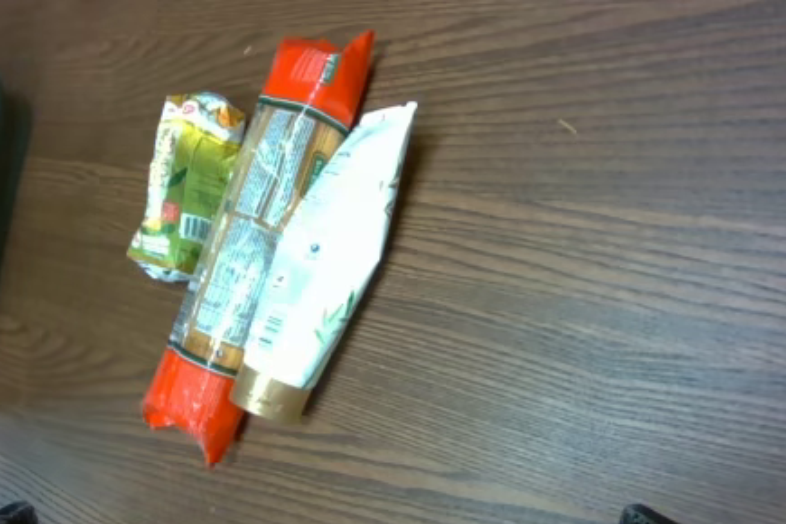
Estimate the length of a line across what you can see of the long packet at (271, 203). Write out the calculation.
True size ≈ 27.5 cm
Endpoints: (185, 431), (332, 44)
Size in pixels = √((332 − 185)² + (431 − 44)²) = 414 px
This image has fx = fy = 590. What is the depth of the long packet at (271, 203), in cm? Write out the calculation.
Distance from the camera = focal length × true size / size in pixels = 590 × 27.5 / 414 = 39.2 cm
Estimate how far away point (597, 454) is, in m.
0.31
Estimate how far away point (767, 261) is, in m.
0.29
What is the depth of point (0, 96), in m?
0.57
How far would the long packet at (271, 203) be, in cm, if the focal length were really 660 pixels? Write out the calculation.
Distance from the camera = focal length × true size / size in pixels = 660 × 27.5 / 414 = 43.8 cm
